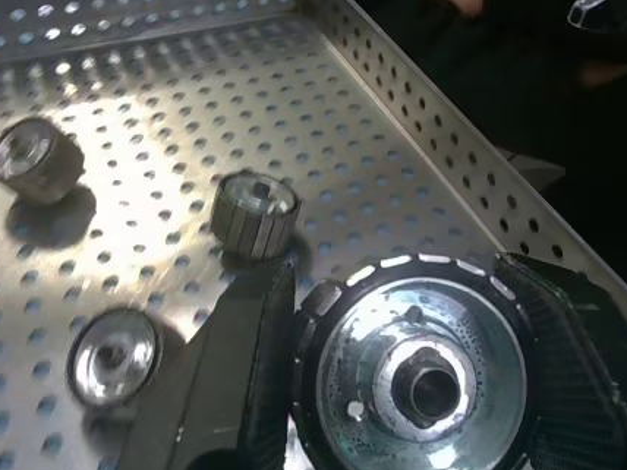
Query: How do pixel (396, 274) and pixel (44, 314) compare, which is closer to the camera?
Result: The closer one is pixel (396, 274).
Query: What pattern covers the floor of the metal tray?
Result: Rows of small round holes
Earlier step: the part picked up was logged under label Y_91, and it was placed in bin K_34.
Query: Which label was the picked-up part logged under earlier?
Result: The part was logged under label Y_91.
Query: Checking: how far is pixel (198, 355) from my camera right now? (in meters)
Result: Estimated at 0.074 metres.
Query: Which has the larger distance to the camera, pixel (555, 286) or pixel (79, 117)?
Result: Pixel (79, 117), it's more distant.
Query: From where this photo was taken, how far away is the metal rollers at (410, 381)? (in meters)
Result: Roughly 0.084 metres from the viewpoint.
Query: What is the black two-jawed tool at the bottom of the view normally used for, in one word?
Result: Gripping
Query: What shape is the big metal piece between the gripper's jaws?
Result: It is round, with a hole in the middle.
